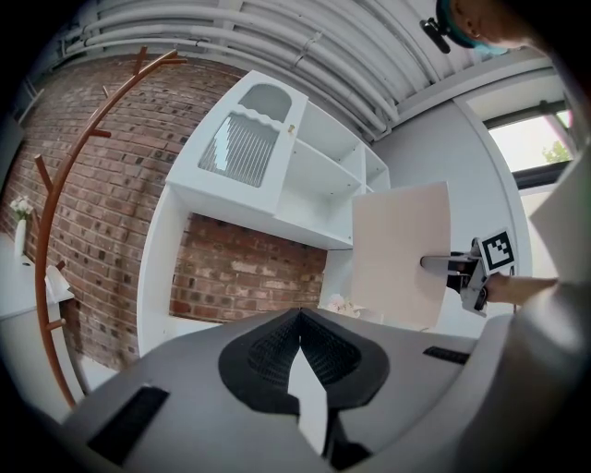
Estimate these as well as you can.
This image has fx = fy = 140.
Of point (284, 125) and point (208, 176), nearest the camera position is point (208, 176).
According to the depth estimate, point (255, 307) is 0.625 metres from the camera.
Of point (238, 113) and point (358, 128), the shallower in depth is point (238, 113).
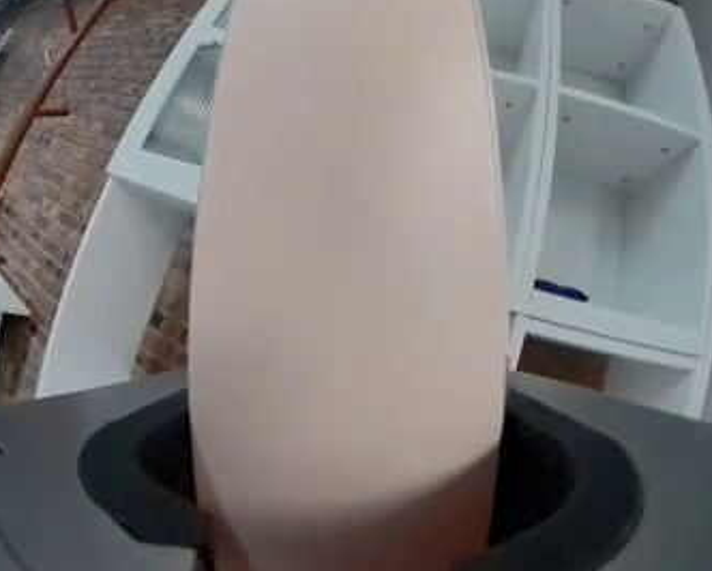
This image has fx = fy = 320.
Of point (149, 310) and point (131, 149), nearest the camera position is point (131, 149).
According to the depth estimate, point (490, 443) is 0.077 metres from the camera.
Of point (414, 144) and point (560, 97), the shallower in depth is point (414, 144).
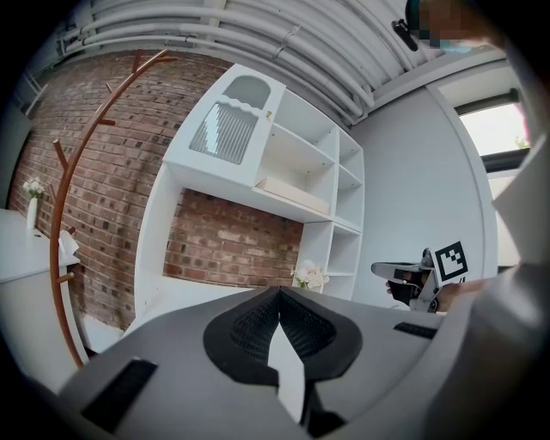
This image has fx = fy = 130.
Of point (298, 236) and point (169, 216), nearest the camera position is point (169, 216).
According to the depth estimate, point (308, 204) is 0.525 metres from the camera.
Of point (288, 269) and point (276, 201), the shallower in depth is point (276, 201).
